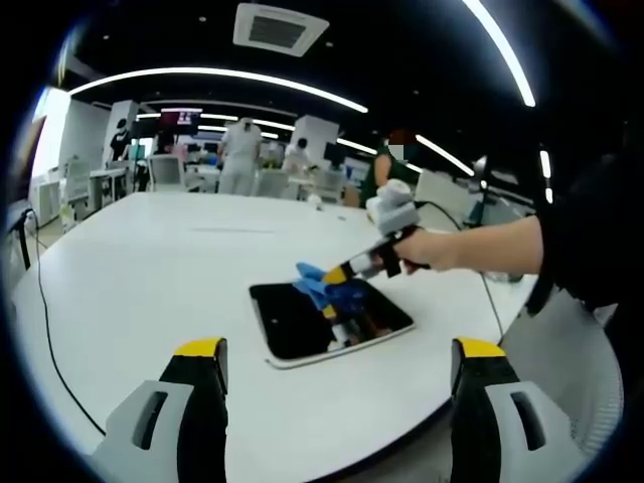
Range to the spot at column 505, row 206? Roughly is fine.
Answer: 319cm
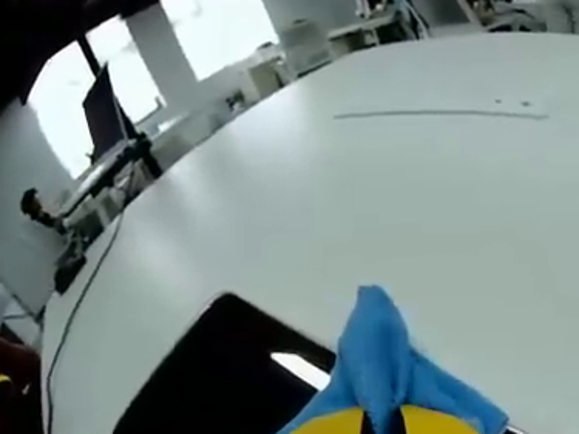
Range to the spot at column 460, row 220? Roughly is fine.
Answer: 19cm
